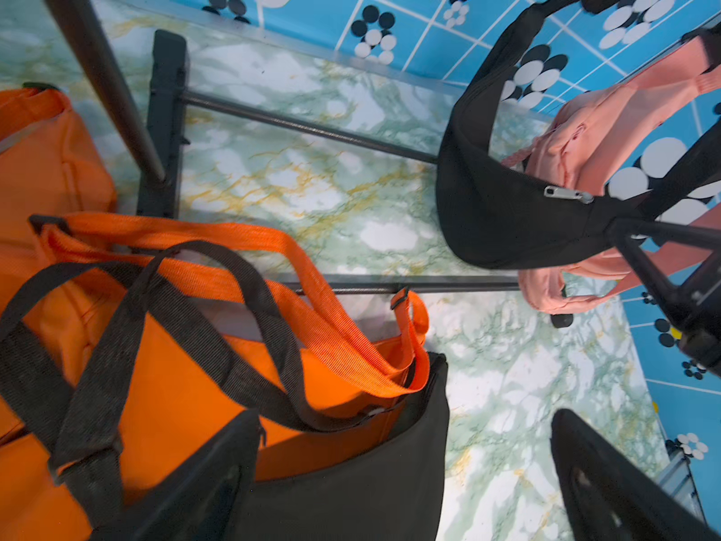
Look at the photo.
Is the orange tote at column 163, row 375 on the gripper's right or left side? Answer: left
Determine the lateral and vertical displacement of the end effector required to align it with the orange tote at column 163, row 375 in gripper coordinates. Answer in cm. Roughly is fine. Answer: left 17 centimeters / down 9 centimeters
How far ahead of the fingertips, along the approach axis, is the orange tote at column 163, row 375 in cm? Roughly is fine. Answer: approximately 10 centimeters
